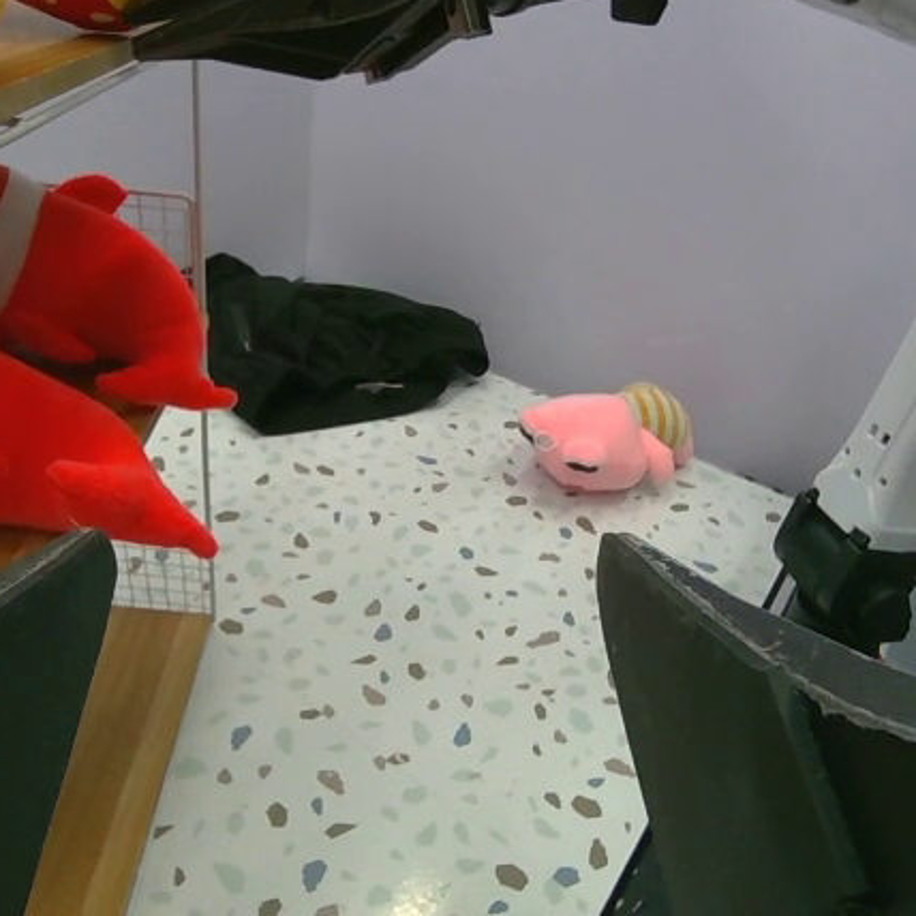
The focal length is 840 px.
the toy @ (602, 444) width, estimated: 9.3cm
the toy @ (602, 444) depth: 75.9cm
